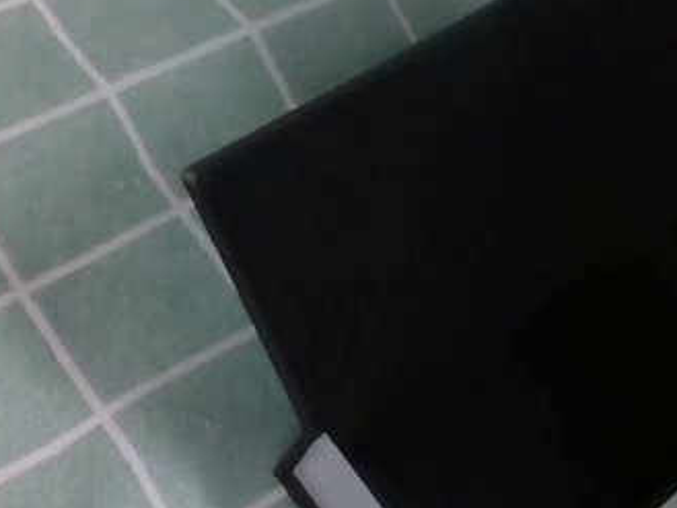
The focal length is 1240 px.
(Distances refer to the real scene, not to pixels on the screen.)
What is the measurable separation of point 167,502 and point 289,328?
2.38 inches

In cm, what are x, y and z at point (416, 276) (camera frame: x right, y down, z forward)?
(1.8, 0.5, 28.9)

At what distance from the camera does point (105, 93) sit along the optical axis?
0.345 m

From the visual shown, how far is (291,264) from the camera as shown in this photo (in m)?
0.275

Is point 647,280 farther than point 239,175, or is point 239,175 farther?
point 647,280

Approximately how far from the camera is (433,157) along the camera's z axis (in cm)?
29.3

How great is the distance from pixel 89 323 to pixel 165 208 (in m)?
0.039

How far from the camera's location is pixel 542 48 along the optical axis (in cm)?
31.0

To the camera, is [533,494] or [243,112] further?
[243,112]

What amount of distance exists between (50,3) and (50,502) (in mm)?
144

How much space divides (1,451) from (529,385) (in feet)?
0.418

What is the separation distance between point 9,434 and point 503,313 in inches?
4.82

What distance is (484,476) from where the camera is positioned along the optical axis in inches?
11.18

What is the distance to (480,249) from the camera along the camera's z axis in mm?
298

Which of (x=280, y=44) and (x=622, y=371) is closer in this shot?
(x=622, y=371)

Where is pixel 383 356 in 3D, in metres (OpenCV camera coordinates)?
(0.010, 0.024, 0.284)

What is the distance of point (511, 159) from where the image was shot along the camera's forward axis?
0.304m

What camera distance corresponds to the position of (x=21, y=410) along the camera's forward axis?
0.304m

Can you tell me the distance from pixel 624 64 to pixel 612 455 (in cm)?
10.1

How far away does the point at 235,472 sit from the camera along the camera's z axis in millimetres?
309

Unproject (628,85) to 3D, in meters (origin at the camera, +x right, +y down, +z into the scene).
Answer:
(0.076, -0.044, 0.325)
